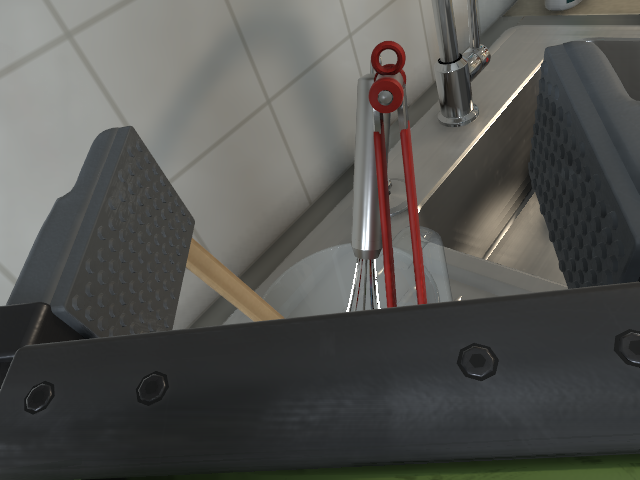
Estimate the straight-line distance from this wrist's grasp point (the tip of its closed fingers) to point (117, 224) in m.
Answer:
0.056

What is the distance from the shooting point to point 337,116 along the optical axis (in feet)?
2.092

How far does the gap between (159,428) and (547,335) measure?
0.050 metres

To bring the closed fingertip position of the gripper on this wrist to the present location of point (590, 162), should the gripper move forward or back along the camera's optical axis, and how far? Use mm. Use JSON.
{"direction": "back", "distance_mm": 41}

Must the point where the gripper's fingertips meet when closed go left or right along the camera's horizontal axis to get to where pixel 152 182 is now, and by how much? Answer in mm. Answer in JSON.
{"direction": "left", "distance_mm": 48}

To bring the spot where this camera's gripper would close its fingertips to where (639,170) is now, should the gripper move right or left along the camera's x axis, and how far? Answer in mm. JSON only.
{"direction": "right", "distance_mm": 46}

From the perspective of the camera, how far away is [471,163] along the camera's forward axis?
2.078 feet

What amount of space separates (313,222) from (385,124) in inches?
12.70

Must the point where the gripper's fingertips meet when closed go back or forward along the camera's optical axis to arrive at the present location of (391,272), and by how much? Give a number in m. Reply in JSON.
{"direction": "forward", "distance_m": 0.164}

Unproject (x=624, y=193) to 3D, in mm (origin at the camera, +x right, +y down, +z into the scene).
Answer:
(48, -7, 79)

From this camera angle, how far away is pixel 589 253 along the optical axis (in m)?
0.094

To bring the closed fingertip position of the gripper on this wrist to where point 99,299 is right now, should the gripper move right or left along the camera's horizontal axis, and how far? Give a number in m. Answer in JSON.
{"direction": "left", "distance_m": 0.049}

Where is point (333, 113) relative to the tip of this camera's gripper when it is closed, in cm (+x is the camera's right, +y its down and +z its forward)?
(1.2, -13.5, 50.1)

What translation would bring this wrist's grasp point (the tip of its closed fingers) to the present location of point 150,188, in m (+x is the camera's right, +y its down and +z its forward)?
(-0.047, 0.010, -0.002)

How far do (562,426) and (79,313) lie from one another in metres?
0.083

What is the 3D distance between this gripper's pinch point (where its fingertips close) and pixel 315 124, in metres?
0.497

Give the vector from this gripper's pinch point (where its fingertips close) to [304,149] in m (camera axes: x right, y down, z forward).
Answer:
(-0.024, -0.086, 0.481)

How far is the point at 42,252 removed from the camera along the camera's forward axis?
101 millimetres

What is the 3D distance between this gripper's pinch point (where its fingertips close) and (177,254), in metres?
0.052

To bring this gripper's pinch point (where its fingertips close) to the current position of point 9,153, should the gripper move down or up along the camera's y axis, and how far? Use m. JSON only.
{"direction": "up", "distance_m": 0.042}
